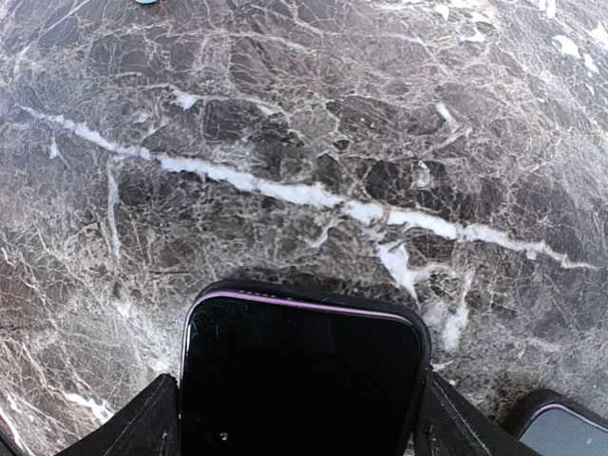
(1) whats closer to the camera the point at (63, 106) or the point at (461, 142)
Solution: point at (461, 142)
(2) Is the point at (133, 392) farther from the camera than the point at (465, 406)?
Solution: Yes.
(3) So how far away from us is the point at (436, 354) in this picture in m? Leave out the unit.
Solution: 0.096
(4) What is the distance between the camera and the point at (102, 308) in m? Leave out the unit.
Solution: 0.111
